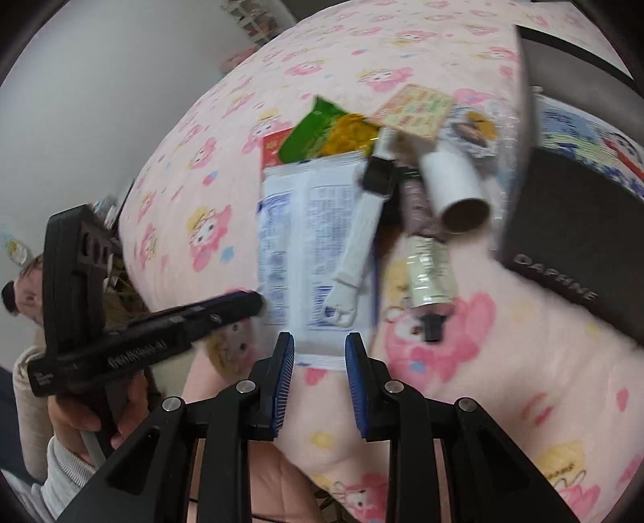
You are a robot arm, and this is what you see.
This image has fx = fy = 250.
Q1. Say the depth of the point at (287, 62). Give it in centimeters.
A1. Close to 43.5 centimeters.

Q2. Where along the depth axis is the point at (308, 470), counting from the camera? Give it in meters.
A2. Somewhere near 0.158 meters.

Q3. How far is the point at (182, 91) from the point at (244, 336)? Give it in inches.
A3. Best guess: 87.5 inches.

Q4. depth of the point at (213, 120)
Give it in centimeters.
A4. The depth is 46.3 centimeters.

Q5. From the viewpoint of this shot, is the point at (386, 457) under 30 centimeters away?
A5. Yes.

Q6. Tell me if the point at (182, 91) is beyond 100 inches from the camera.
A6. No.

